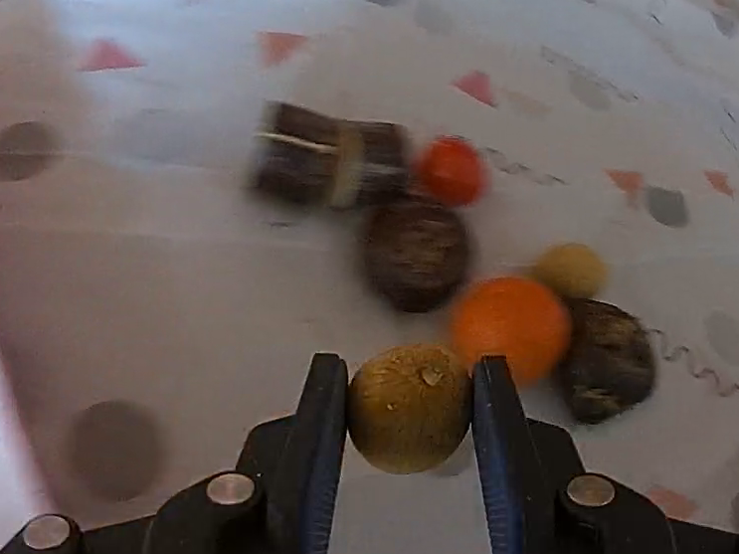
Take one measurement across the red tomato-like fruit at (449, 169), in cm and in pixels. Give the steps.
Real size ≈ 3.1 cm
Edge pixels: (423, 150), (483, 193)
Size in pixels = √((483 - 423)² + (193 - 150)²) = 74 px
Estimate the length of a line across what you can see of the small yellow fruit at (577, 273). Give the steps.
Real size ≈ 2.9 cm
Edge pixels: (545, 250), (601, 290)
Size in pixels = √((601 - 545)² + (290 - 250)²) = 69 px
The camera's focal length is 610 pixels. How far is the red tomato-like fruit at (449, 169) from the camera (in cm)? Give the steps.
Distance from the camera = focal length · real size / size in pixels = 610 · 3.1 / 74 = 25.6 cm
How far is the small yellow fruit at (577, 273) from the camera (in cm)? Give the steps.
Distance from the camera = focal length · real size / size in pixels = 610 · 2.9 / 69 = 25.6 cm
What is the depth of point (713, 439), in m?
0.23
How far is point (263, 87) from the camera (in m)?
0.27
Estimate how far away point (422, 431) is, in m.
0.11
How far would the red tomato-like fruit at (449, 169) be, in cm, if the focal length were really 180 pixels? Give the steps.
Distance from the camera = focal length · real size / size in pixels = 180 · 3.1 / 74 = 7.5 cm
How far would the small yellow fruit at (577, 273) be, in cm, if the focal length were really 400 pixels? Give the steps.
Distance from the camera = focal length · real size / size in pixels = 400 · 2.9 / 69 = 16.8 cm
